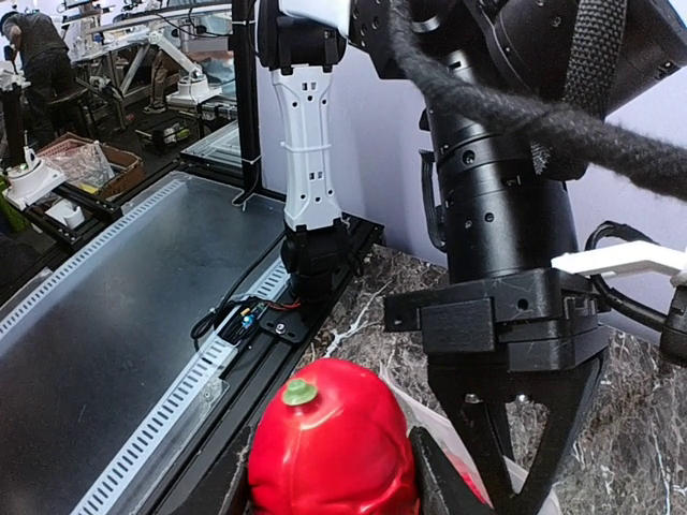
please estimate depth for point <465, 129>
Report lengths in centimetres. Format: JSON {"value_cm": 13.2}
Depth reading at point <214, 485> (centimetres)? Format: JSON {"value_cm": 6.3}
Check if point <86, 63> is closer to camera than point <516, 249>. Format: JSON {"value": false}
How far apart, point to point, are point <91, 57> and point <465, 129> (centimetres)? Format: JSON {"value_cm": 333.7}
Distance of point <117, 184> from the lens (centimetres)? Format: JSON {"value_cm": 106.5}
